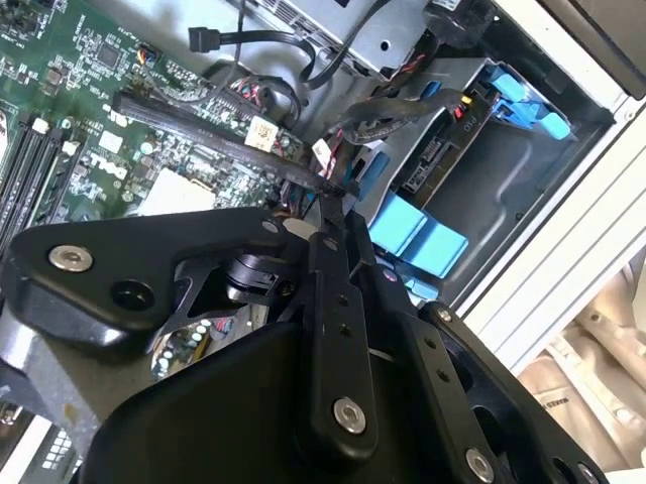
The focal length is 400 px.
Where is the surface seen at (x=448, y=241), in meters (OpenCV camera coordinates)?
(0.067, 0.000, 0.209)

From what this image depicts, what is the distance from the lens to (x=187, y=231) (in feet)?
0.299

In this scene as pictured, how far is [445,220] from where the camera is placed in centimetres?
26.3

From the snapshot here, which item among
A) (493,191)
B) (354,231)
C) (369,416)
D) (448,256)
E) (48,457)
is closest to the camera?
(369,416)

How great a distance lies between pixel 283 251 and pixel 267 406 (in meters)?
0.050

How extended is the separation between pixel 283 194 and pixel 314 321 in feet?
0.670

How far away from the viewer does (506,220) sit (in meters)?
0.219

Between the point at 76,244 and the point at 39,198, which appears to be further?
the point at 39,198

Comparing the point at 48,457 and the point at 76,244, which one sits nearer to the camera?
the point at 76,244

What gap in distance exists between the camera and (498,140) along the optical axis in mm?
257

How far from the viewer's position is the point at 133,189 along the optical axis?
11.88 inches

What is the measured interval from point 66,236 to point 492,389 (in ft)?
0.319

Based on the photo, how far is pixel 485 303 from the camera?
1.427 ft

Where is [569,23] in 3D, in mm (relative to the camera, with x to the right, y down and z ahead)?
(100, -88, 159)

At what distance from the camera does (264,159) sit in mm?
152

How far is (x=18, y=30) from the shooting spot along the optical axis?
0.822 feet

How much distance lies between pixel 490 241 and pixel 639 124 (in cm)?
27.6

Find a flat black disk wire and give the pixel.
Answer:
(218, 138)
